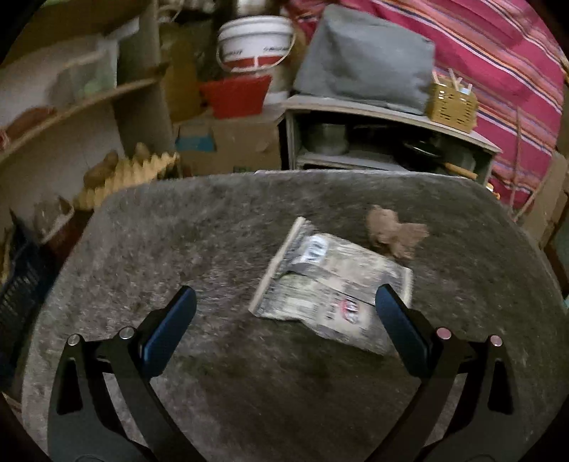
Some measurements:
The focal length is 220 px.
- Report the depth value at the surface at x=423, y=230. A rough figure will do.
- 17 cm
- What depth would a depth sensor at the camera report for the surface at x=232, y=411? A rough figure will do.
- 10 cm
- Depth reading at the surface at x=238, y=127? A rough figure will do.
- 54 cm
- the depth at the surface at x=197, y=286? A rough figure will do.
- 18 cm
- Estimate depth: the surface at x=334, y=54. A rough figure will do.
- 56 cm
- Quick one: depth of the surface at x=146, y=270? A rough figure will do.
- 19 cm
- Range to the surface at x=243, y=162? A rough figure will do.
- 59 cm
